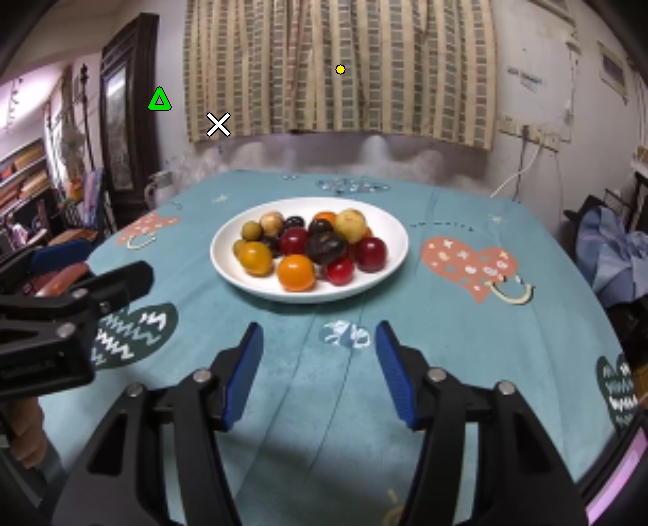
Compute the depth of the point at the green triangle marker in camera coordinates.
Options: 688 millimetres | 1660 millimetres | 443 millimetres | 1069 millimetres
1069 millimetres

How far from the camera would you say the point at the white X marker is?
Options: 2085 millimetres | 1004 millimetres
1004 millimetres

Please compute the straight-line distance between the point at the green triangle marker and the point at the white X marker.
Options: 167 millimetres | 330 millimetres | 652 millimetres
652 millimetres

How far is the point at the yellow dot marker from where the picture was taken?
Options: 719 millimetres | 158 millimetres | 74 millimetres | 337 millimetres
719 millimetres

